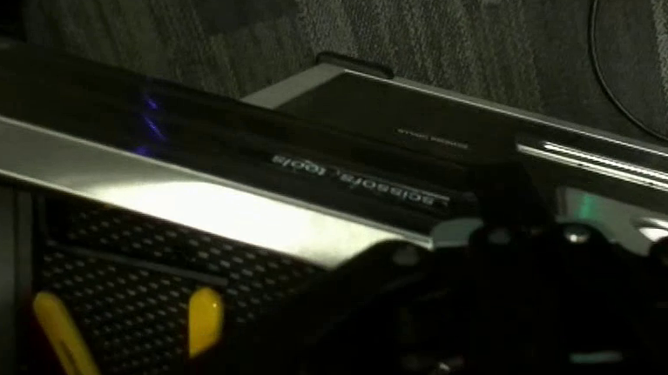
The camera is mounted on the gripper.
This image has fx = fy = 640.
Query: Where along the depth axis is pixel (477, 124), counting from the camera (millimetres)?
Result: roughly 689 millimetres
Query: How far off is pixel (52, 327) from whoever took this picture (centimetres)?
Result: roughly 28.0 centimetres
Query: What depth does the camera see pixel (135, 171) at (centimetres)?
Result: roughly 18.0 centimetres
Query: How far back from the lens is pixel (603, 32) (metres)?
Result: roughly 0.900 metres
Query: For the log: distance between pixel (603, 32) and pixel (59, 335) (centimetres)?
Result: roughly 85.6 centimetres
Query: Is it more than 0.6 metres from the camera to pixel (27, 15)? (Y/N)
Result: Y
